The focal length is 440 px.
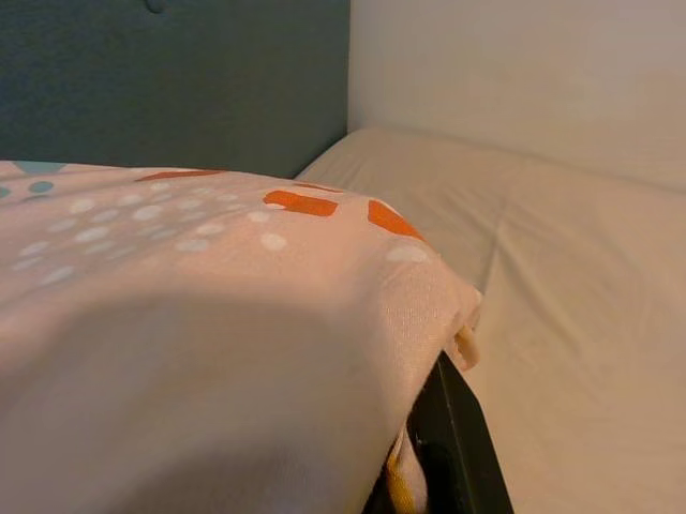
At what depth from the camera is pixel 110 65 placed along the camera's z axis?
0.384m

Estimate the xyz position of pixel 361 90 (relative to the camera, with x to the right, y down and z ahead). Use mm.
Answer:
(34, -331, 885)

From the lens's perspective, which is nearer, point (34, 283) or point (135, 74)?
point (34, 283)

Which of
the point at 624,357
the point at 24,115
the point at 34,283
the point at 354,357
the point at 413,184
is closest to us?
the point at 354,357

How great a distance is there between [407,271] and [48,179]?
0.494 feet

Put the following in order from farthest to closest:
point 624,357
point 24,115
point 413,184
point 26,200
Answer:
point 413,184
point 624,357
point 24,115
point 26,200

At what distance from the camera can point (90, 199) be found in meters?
0.134

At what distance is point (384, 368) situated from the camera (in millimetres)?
68

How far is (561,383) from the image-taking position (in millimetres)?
455

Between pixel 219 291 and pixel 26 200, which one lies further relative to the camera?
pixel 26 200

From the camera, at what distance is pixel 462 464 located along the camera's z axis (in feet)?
0.201

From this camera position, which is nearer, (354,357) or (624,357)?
(354,357)

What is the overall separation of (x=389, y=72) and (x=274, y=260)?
2.775 ft

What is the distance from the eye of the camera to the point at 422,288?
75 mm

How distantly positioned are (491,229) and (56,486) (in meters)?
0.658

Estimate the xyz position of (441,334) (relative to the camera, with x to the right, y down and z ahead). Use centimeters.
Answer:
(1.6, 1.4, 7.1)

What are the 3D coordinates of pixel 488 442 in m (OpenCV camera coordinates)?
(0.022, 0.030, 0.067)

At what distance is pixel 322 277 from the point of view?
79 mm

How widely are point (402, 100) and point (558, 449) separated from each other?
2.232 feet

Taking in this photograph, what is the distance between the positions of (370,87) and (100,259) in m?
0.852

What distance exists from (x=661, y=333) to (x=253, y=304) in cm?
58.3

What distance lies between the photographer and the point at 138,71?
410 mm

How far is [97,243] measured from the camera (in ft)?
0.358
